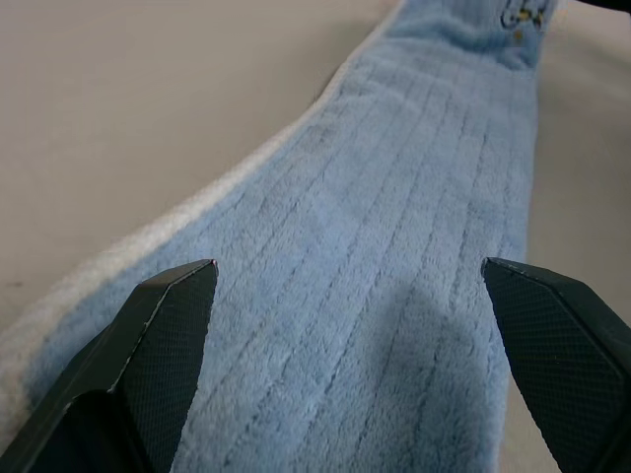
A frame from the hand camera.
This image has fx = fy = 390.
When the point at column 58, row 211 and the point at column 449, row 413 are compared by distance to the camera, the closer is the point at column 449, row 413.
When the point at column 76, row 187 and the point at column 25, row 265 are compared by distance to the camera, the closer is the point at column 25, row 265.
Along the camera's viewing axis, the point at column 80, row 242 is 13 centimetres out.
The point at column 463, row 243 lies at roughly 14 centimetres from the camera.
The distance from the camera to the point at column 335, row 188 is 14 centimetres.
